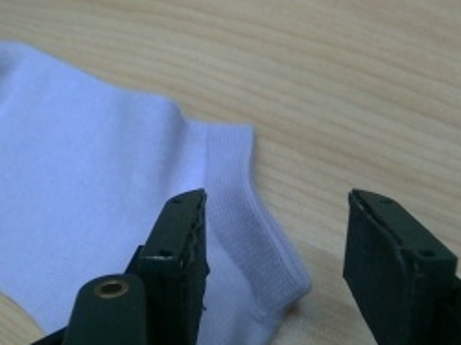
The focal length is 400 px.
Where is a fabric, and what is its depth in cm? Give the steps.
Pixel: (24, 161)
Edges: (1, 291), (147, 94)
Size in the image = √((147 − 1)² + (291 − 94)²) = 245 px
True size ≈ 8.4 cm
Depth = focal length × true size / size in the image = 400 × 8.4 / 245 = 13.7 cm
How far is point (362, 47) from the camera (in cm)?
16.6
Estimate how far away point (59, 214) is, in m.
0.134
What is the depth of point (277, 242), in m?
0.119
